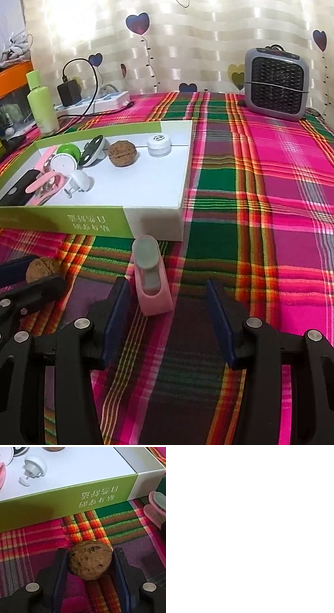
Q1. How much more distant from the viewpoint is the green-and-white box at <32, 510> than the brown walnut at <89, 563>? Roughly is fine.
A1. 0.02m.

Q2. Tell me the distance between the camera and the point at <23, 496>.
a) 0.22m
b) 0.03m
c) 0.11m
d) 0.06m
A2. c

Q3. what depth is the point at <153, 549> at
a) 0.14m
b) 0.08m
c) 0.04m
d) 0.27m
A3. a

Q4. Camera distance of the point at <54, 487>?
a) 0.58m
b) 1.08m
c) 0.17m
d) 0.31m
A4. c

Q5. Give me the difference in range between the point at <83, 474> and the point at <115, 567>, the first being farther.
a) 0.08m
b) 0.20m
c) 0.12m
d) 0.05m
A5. a

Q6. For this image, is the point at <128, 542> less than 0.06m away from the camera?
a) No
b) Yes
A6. a

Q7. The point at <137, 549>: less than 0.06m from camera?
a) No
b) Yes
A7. a

